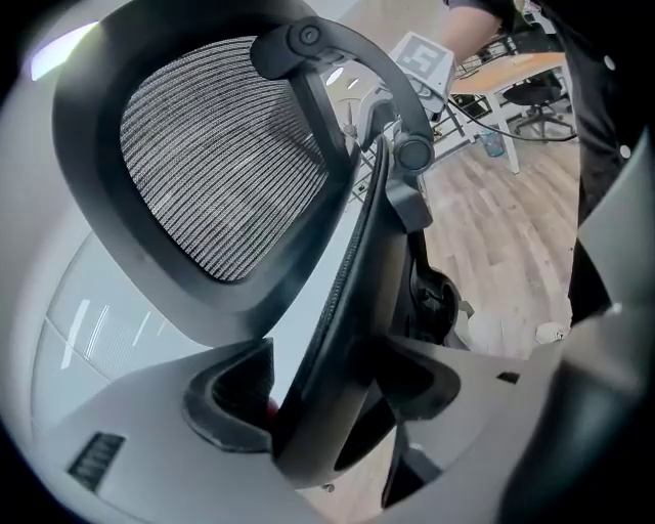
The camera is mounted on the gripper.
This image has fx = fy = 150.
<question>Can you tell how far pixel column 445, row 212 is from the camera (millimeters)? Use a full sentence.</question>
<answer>The range from the camera to pixel column 445, row 212 is 1093 millimeters.</answer>
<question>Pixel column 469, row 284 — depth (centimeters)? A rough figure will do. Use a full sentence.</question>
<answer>The estimated depth of pixel column 469, row 284 from the camera is 71 centimeters.</answer>
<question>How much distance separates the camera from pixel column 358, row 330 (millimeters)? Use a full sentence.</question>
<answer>Seen from the camera, pixel column 358, row 330 lies at a depth of 96 millimeters.</answer>
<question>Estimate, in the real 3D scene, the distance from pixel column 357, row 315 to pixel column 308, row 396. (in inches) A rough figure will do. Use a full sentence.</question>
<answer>Taking depth into account, pixel column 357, row 315 and pixel column 308, row 396 are 2 inches apart.</answer>
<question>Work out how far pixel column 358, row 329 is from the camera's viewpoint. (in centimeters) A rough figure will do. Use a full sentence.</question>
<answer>Looking through the camera, pixel column 358, row 329 is about 10 centimeters away.</answer>
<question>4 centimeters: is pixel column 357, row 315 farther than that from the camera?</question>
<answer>yep</answer>
